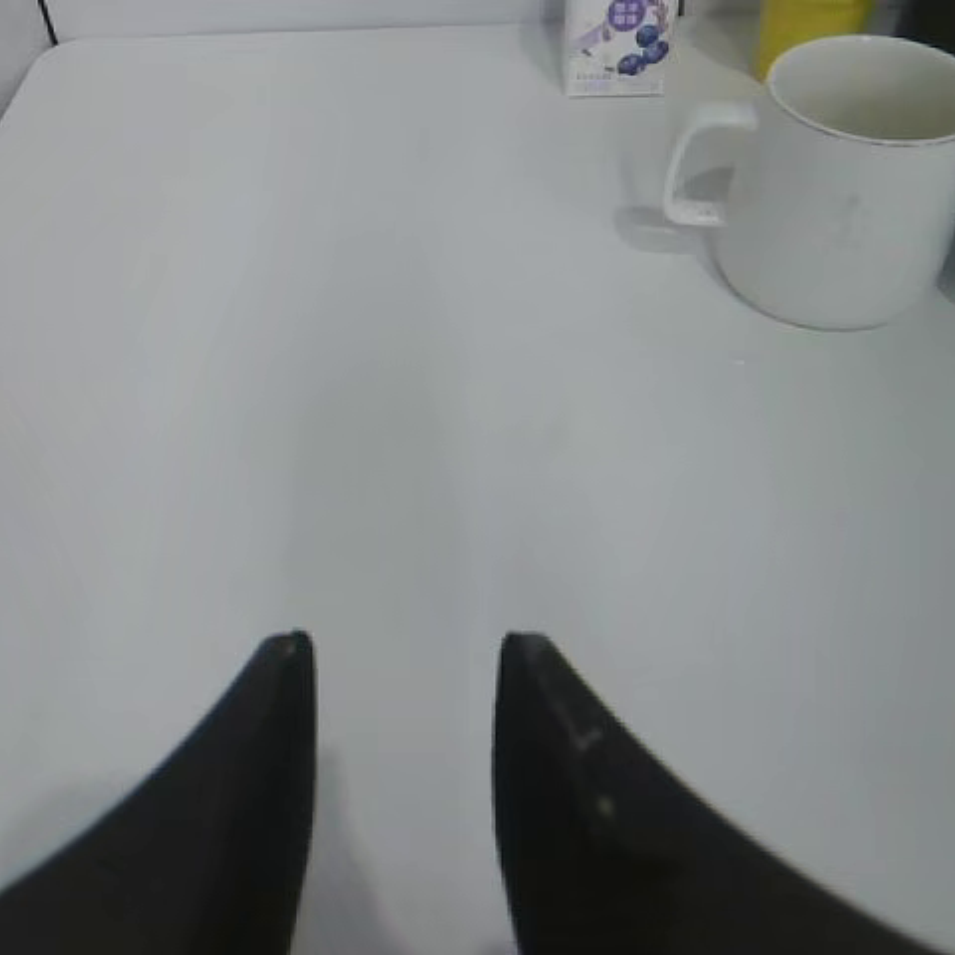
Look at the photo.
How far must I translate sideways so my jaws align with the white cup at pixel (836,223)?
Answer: 0.17 meters right
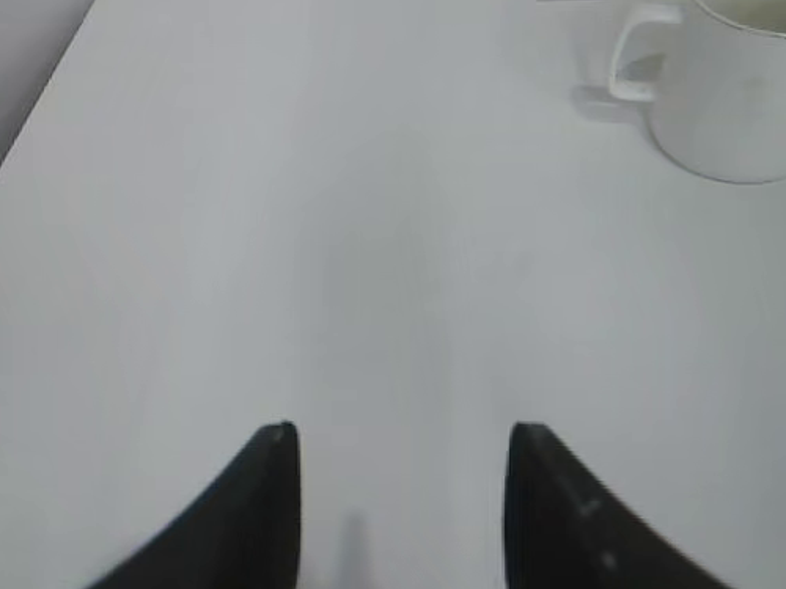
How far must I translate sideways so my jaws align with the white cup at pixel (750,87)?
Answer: 0.17 meters right
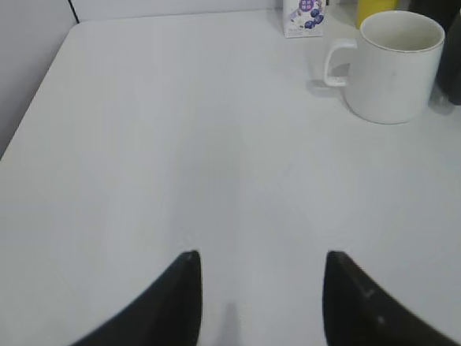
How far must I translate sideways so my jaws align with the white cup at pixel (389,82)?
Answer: 0.13 meters right
